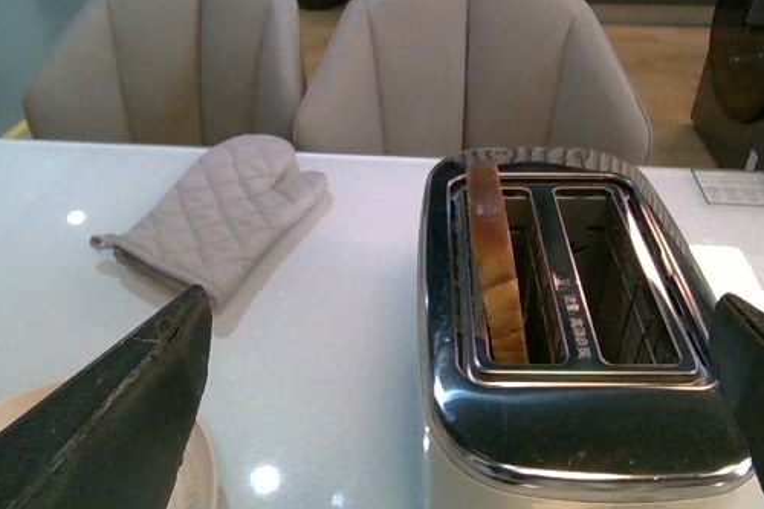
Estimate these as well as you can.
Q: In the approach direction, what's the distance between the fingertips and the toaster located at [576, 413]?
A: Roughly 9.8 cm ahead of the tips.
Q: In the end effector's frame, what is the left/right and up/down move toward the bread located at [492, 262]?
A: The alignment correction needed for the bread located at [492, 262] in the gripper's frame is 3.4 cm to the right and 12.3 cm down.
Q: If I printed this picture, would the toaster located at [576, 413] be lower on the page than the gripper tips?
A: Yes.
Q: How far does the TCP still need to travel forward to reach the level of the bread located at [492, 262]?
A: 16.9 cm or so.
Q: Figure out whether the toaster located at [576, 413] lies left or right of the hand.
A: For the toaster located at [576, 413], it's right.
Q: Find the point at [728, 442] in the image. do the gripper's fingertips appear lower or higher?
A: The gripper's fingertips are higher in the image.
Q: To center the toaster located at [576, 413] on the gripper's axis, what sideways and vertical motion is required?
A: Go 6.4 cm to the right and 14.9 cm down.
